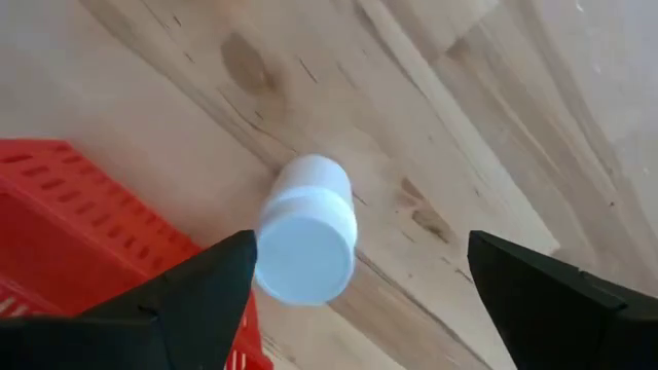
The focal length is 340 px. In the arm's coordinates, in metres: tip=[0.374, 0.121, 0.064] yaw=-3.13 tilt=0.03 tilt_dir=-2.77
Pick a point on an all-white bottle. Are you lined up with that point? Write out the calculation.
All-white bottle: at (306, 231)
Where the gripper would land: (358, 205)
Offset right in the picture ≈ -0.020 m
Offset up in the picture ≈ 0.004 m
Picture right, in the arm's axes = (cos(yaw), sin(yaw)) = (cos(-3.13), sin(-3.13)) = (-1.000, -0.012)
Picture up, in the arm's axes = (-sin(yaw), cos(yaw)) = (0.012, -1.000)
Move = offset right · picture right + offset up · picture up = -0.020 · (-1.000, -0.012) + 0.004 · (0.012, -1.000) = (0.020, -0.004) m
New position = tip + move = (0.374, 0.121) + (0.020, -0.004) = (0.394, 0.117) m
Distance to move = √(0.020² + (-0.004)²) = 0.02040 m
Lined up (within 0.02 m)? 0.02040 ≥ 0.02, so no
